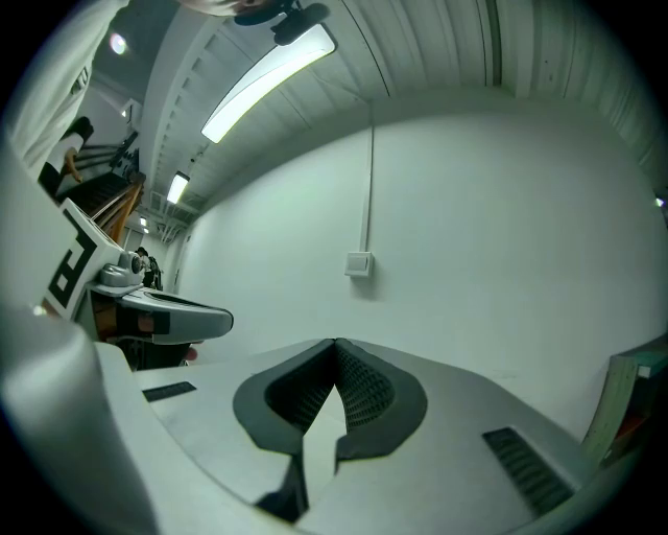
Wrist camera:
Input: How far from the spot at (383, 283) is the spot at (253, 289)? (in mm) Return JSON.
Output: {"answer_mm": 742}
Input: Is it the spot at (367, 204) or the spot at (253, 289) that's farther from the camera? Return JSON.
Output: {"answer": "spot at (253, 289)"}
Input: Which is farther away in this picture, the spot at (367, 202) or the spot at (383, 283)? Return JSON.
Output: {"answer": "spot at (367, 202)"}
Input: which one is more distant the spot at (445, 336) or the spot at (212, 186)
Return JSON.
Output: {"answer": "spot at (212, 186)"}
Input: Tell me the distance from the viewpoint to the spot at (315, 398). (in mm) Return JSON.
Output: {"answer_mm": 78}
